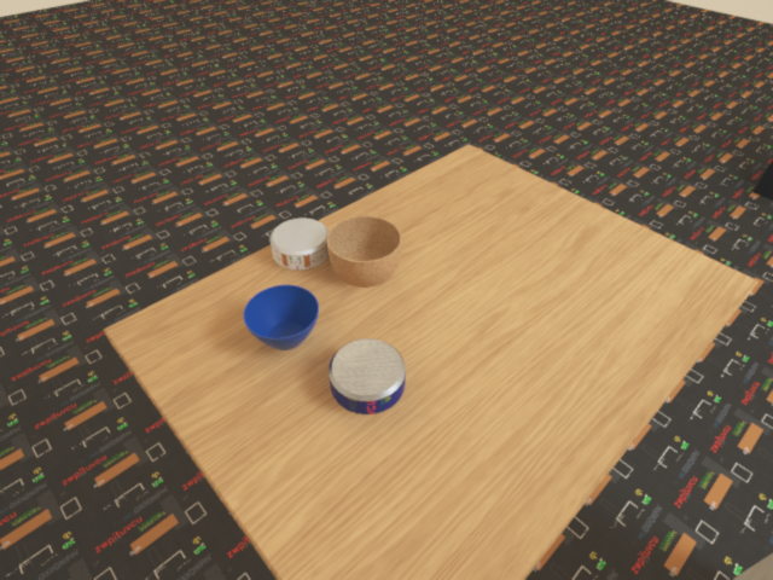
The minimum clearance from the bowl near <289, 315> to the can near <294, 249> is 77 mm.
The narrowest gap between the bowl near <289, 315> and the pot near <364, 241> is 66 mm.
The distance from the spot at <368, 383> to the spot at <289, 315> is 162 mm.
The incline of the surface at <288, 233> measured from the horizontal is 0 degrees.
